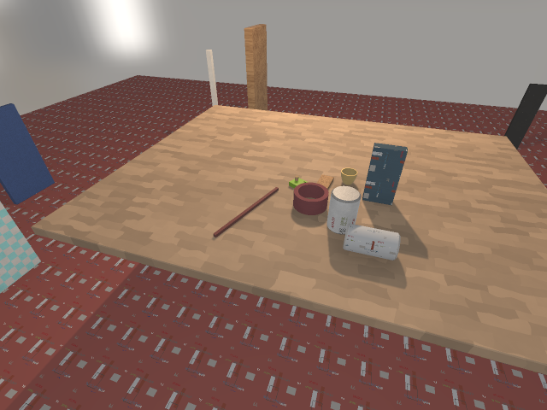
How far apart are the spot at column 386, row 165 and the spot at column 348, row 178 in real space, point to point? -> roughly 15.3 centimeters
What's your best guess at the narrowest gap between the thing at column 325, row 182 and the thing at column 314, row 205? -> roughly 4.3 centimeters
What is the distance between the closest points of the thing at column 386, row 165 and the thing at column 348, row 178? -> roughly 5.5 centimeters
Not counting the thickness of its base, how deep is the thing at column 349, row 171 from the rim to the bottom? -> roughly 3.8 centimeters
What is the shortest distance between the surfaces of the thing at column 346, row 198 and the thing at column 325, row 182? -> roughly 13.7 centimeters
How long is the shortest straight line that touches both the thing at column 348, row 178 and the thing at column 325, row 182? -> roughly 2.5 centimeters
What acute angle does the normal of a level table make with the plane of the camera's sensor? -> roughly 36 deg
